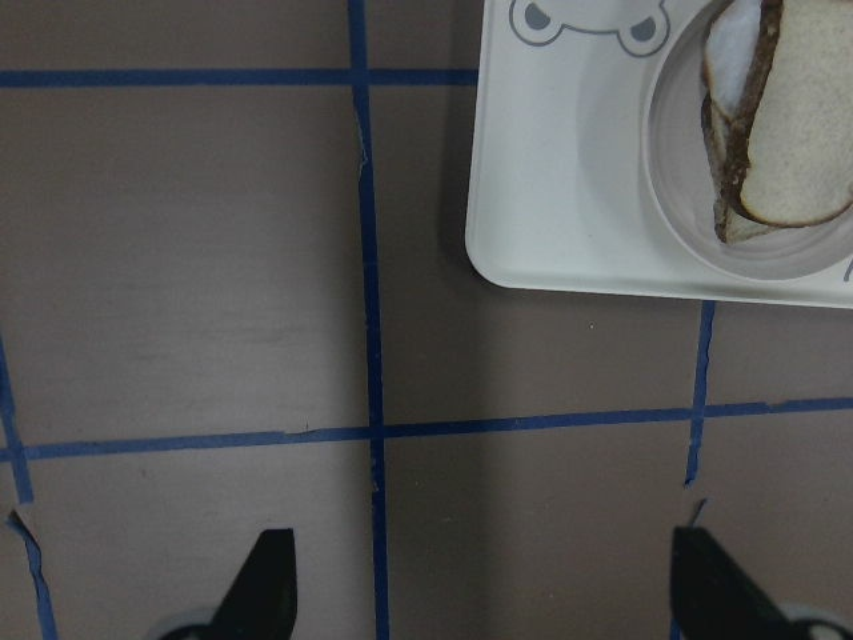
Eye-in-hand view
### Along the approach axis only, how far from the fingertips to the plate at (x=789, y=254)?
30.0 cm

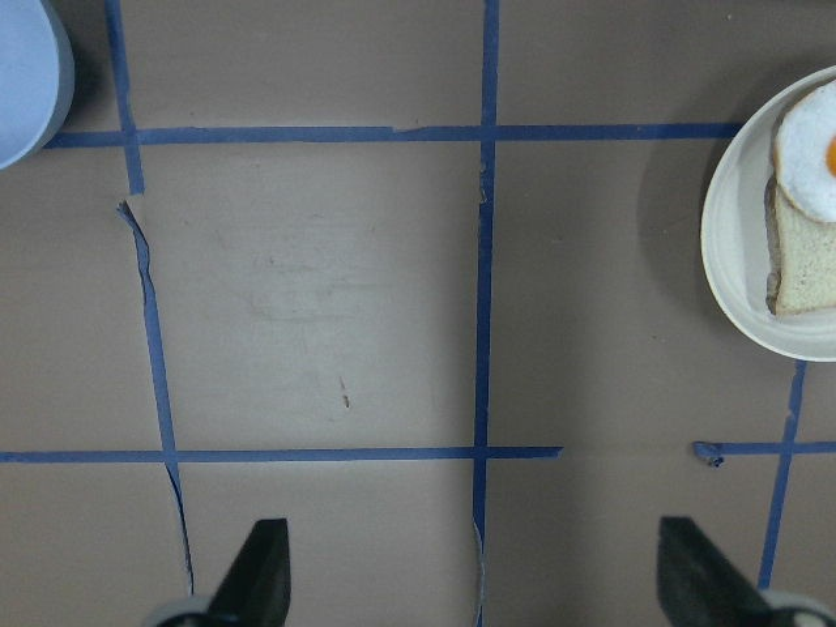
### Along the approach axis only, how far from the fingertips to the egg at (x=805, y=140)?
24.0 cm

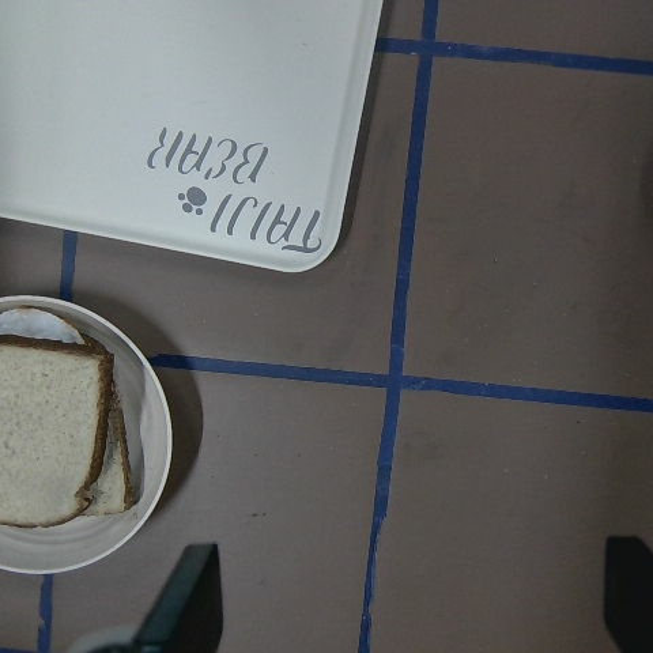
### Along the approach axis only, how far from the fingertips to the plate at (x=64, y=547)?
29.1 cm

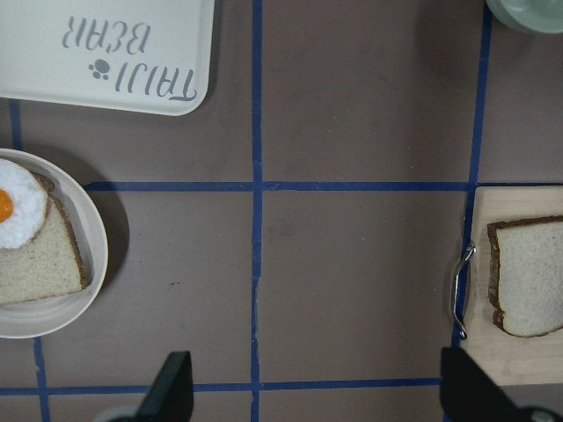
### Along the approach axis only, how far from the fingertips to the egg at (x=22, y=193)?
24.6 cm

